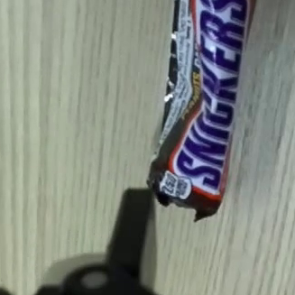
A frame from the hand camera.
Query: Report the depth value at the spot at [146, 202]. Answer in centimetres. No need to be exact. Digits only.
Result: 15
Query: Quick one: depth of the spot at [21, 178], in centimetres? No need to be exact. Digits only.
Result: 29
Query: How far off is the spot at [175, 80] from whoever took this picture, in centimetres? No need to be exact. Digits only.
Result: 24
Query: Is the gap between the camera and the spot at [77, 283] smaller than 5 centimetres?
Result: No
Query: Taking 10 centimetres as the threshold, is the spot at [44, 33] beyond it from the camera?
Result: Yes
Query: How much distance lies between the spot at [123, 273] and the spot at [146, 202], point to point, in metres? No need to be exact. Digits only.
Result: 0.03
